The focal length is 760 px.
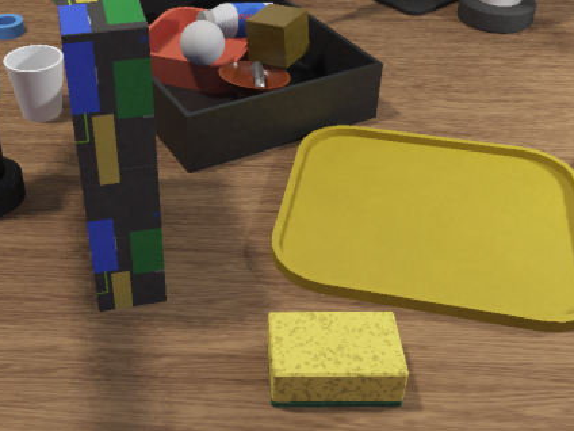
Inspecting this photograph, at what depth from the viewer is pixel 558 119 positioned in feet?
3.215

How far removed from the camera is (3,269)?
71.9 centimetres

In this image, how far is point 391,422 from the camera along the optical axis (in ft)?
2.007

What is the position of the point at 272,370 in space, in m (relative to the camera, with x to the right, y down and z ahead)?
(-0.012, 0.119, 0.595)

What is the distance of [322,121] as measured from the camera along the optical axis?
921 mm

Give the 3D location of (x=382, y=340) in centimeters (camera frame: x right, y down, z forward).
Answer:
(7.5, 10.0, 62.3)

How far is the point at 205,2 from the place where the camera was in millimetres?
1173

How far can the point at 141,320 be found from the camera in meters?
0.678

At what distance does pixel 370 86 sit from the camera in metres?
0.930

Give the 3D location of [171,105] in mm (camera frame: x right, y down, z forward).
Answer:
(-129, -123, 838)

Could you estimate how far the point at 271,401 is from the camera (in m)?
0.614

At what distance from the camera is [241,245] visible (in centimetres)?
76.4
